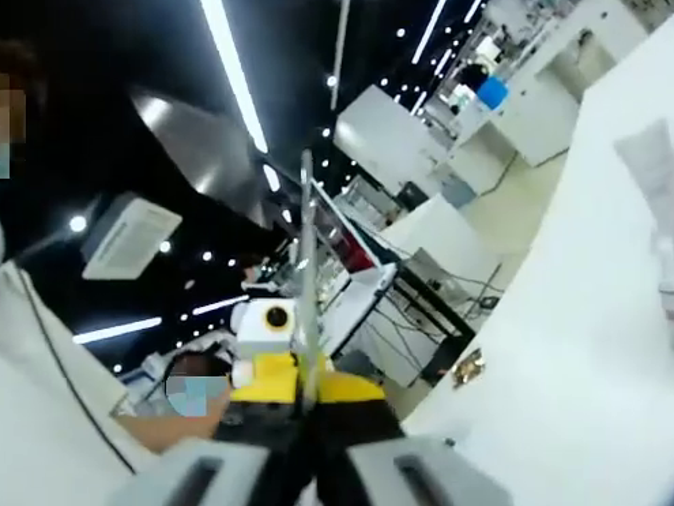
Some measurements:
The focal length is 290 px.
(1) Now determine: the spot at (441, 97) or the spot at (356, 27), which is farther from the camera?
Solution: Between the spot at (441, 97) and the spot at (356, 27), the one lying at greater depth is the spot at (441, 97).
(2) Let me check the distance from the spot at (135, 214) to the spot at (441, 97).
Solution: The spot at (135, 214) and the spot at (441, 97) sit about 5.37 m from each other.
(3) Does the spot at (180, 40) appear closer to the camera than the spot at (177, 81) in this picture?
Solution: yep
